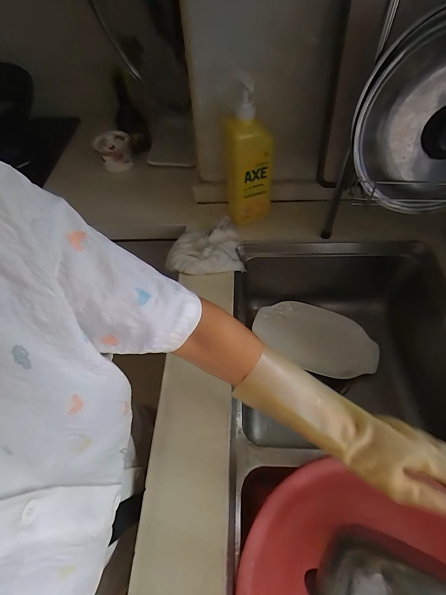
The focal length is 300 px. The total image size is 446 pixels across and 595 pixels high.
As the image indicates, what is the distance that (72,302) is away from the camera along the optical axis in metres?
0.228

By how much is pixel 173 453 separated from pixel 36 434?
0.234 meters

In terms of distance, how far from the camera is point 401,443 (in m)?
0.313

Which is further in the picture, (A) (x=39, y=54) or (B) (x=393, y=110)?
(A) (x=39, y=54)

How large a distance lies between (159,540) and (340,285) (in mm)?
613

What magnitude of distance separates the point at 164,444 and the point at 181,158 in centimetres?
68.7

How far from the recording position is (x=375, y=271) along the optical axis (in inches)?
27.37

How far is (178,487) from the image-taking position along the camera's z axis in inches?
16.08

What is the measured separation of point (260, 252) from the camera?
688 millimetres

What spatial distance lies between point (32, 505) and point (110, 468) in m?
0.097

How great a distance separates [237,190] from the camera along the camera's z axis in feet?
2.055

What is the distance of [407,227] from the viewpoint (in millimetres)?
628

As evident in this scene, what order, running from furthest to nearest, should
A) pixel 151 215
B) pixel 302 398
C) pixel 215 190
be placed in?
pixel 151 215 → pixel 215 190 → pixel 302 398

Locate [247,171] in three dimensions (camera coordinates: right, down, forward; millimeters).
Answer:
(48, -243, 583)

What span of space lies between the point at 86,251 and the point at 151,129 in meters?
0.703

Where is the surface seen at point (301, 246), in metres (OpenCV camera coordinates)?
(0.175, -0.113, 0.677)

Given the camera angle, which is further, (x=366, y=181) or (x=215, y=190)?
(x=215, y=190)

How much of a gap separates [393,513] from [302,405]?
290mm

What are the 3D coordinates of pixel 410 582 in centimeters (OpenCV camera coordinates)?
(17.0, 25.8, 27.5)

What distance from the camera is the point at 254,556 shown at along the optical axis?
398 millimetres

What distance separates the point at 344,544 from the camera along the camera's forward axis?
1.065 feet

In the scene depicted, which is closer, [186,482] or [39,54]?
[186,482]

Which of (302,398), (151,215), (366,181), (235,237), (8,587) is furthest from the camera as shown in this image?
(151,215)
